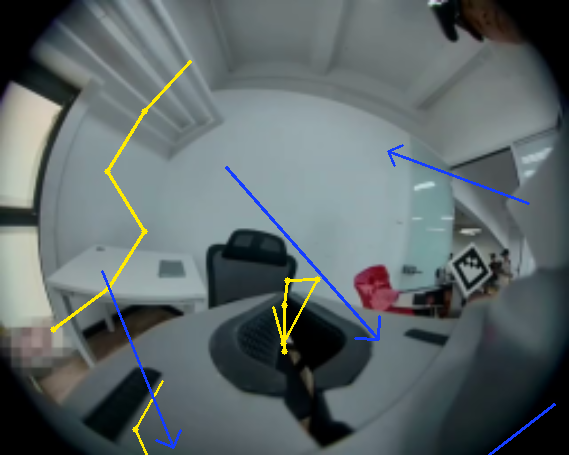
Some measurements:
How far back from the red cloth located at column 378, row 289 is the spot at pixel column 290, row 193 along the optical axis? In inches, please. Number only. 33.3
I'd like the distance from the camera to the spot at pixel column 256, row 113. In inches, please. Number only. 40.6
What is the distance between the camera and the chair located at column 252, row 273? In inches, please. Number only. 28.5
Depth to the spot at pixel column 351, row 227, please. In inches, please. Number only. 40.7
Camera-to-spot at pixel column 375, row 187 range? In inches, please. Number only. 40.9
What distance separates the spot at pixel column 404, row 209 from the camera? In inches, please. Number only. 41.0
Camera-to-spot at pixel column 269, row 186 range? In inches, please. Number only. 40.5
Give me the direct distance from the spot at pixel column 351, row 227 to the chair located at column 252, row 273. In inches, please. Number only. 32.9
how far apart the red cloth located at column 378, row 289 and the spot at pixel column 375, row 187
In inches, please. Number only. 45.8
